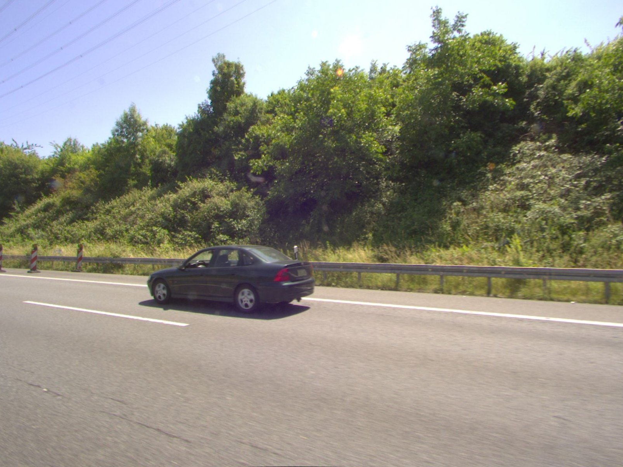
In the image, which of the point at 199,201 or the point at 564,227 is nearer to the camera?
the point at 564,227

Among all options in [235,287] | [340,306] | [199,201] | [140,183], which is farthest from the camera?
[140,183]

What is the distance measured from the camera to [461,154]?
19937 millimetres

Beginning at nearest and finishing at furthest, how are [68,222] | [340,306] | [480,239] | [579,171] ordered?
[340,306]
[480,239]
[579,171]
[68,222]

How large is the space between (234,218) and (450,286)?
12852 millimetres

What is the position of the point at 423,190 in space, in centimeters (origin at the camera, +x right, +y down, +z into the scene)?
(540, -200, 1884)

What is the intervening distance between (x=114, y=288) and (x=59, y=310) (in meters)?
4.27

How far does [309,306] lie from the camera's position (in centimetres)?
892

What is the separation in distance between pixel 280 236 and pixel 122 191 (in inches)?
850

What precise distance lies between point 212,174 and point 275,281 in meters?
21.3

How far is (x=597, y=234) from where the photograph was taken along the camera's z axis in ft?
42.8

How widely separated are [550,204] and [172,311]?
1376 cm

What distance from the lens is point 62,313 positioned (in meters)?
7.87

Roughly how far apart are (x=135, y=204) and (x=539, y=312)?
28.2 m

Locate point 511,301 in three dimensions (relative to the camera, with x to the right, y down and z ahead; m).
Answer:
(5.08, 1.67, 9.98)

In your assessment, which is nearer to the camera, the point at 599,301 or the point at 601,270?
the point at 599,301

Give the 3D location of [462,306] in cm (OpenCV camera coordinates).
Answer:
(353, 165, 912)

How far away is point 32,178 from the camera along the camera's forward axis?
40.0m

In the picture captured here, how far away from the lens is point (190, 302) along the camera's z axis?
9.34m

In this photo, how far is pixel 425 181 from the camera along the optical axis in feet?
62.3

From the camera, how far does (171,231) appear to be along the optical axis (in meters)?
23.2

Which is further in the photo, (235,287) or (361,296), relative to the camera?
(361,296)

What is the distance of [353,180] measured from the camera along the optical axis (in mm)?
20467
